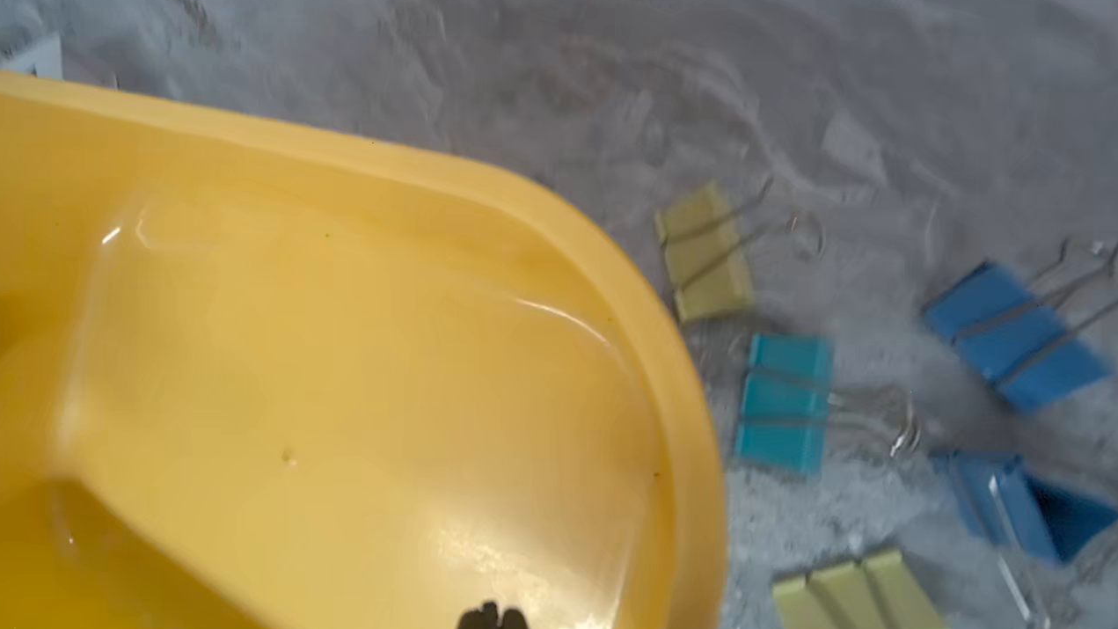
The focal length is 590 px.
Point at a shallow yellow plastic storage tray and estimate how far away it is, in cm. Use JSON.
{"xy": [333, 407], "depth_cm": 18.5}
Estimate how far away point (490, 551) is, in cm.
16.8
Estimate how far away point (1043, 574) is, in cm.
23.2
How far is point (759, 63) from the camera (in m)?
0.30
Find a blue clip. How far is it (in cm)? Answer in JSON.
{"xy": [1049, 521], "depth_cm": 20.5}
